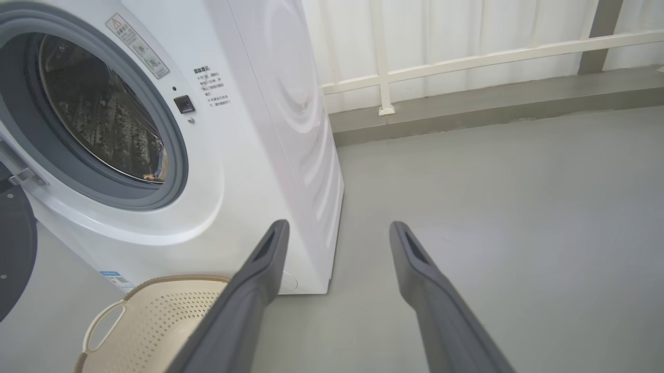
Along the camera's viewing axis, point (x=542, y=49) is 89 centimeters out.
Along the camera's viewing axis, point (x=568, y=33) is 87 centimeters out.
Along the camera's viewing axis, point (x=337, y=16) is 97 centimeters out.
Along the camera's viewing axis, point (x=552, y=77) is 103 centimeters out.
